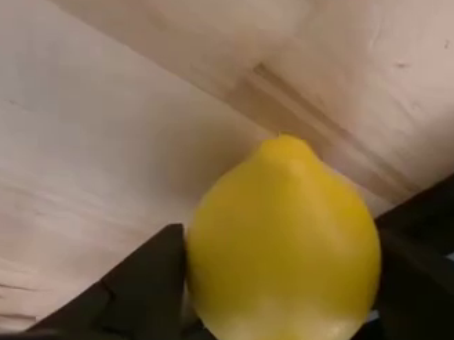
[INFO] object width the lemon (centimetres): 4.2
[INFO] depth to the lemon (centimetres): 8.4
